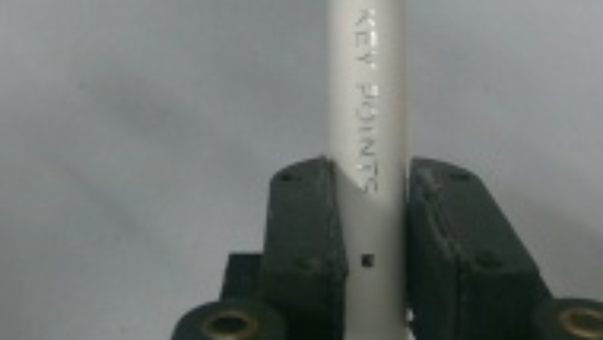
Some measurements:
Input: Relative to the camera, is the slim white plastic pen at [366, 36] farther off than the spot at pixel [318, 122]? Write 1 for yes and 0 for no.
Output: 0
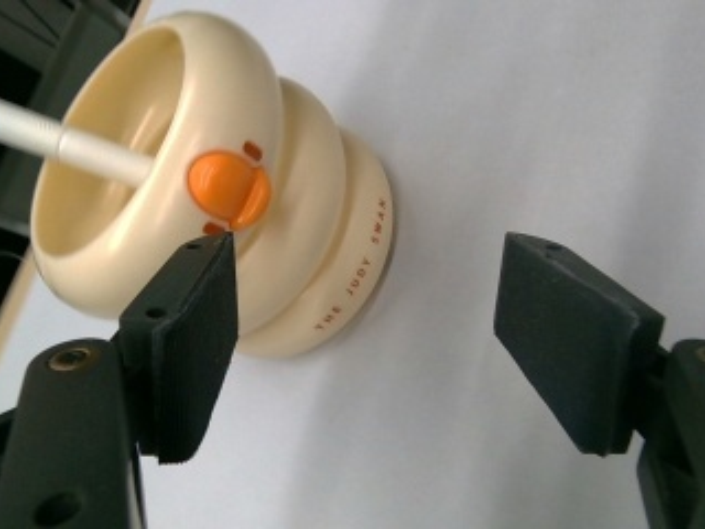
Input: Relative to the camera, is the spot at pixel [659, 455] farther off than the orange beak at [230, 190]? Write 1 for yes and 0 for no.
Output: 0
